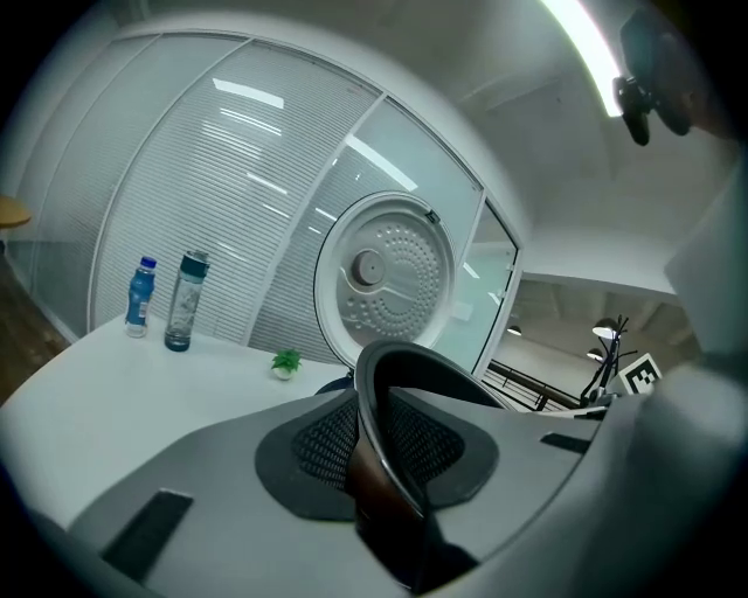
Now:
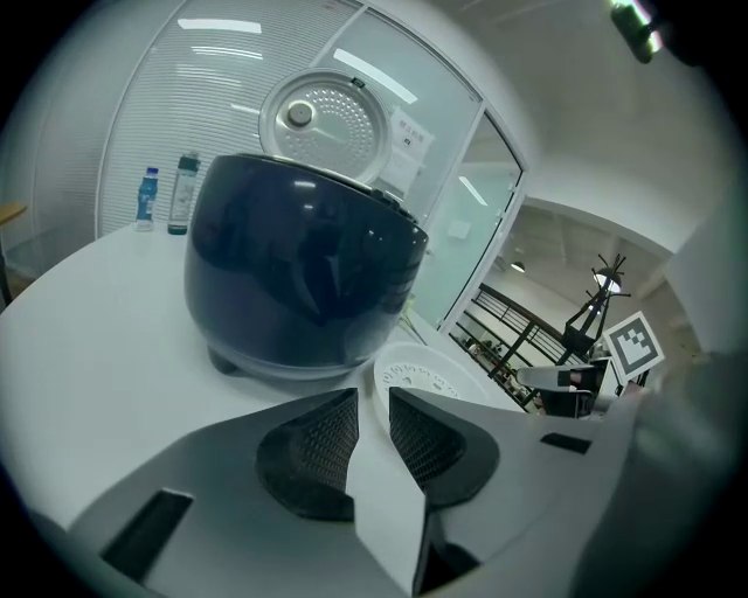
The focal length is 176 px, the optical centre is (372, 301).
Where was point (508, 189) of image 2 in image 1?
[507, 269]
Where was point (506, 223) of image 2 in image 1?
[508, 301]
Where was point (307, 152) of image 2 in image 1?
[374, 322]
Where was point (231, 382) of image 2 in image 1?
out of view
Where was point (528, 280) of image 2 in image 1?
[526, 342]
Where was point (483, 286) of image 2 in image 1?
[489, 364]
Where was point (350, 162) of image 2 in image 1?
[416, 324]
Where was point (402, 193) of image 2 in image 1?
hidden
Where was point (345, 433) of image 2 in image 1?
on the gripper
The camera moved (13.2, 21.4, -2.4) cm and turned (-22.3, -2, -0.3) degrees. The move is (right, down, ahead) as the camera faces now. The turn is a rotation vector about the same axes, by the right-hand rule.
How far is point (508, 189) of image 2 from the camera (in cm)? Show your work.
Same point in image 1: (507, 269)
Lens distortion: too large to triangulate
Estimated depth ≈ 140.5 cm
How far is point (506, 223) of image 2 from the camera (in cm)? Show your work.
Same point in image 1: (508, 301)
Lens distortion: too large to triangulate
Estimated depth ≈ 151.8 cm
